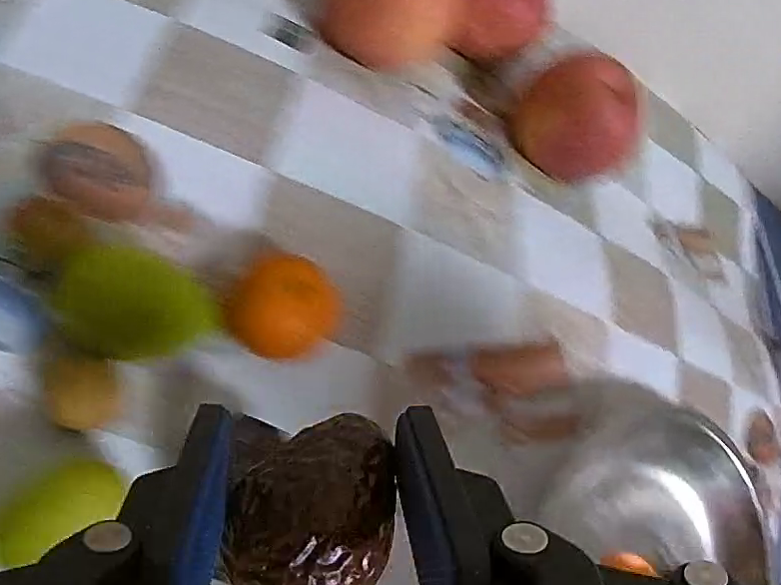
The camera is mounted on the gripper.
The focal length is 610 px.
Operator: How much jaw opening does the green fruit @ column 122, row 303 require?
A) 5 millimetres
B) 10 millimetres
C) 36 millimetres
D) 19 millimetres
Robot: C) 36 millimetres
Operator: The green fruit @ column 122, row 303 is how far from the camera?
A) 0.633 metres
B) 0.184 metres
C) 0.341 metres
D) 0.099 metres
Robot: B) 0.184 metres
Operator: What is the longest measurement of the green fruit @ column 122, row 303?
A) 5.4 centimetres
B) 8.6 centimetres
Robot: A) 5.4 centimetres
